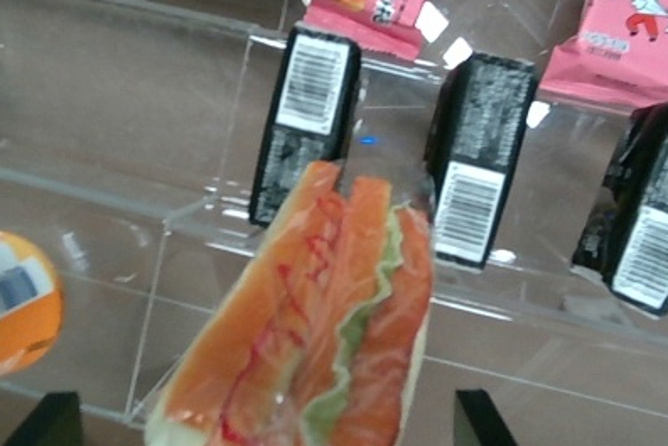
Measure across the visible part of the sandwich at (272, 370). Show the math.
True size ~ 4.9 cm
Opposite edges: (189, 347), (408, 408)
Apparent size = sqrt((408 - 189)**2 + (408 - 347)**2) = 227 px
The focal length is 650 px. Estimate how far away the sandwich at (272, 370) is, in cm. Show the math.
Distance from the camera = focal length * true size / apparent size = 650 * 4.9 / 227 = 14.0 cm
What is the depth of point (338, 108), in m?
0.230
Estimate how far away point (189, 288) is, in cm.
38.1
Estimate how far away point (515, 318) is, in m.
0.358
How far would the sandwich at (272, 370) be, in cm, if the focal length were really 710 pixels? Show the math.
Distance from the camera = focal length * true size / apparent size = 710 * 4.9 / 227 = 15.3 cm
